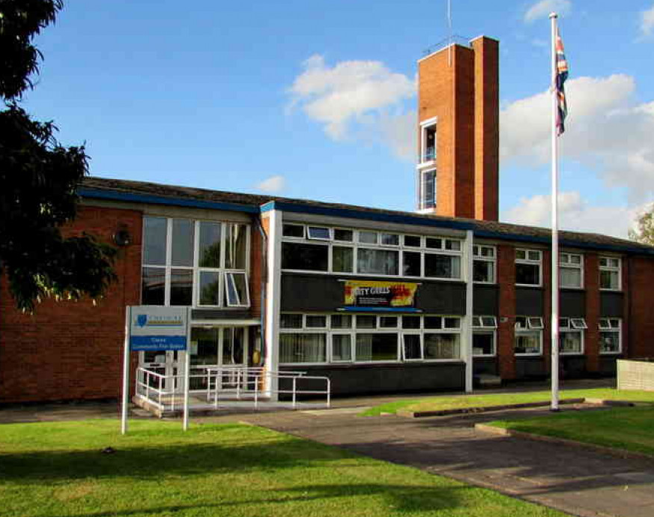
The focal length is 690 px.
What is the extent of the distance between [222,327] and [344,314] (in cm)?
368

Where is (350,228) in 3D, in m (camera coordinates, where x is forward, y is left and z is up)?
(20.87, -0.71, 0.90)

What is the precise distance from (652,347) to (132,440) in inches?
1024

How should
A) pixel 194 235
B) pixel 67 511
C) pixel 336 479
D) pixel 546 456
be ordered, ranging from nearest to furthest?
pixel 67 511 → pixel 336 479 → pixel 546 456 → pixel 194 235

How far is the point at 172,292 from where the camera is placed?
1881 centimetres

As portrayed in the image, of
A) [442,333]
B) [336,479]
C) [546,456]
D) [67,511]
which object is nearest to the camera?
[67,511]

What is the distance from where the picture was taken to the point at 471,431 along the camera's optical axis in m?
13.1

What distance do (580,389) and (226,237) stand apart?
41.3 ft

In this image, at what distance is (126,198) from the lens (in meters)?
17.9

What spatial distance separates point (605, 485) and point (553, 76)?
10977 mm

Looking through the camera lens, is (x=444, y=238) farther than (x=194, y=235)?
Yes

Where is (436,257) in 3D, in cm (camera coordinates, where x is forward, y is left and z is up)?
(2274, -363, 4)

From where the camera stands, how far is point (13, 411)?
15.8 meters

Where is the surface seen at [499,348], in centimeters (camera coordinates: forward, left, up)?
(2487, -627, -326)

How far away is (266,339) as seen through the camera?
19.2 m

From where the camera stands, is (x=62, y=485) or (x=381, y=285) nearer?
(x=62, y=485)

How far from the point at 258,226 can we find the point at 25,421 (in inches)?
327

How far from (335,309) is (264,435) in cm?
877

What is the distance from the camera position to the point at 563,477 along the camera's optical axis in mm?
8974

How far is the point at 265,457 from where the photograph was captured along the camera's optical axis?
31.6 feet

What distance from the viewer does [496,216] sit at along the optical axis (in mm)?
38785

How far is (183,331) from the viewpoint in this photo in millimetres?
12423

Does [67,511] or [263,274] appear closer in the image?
[67,511]
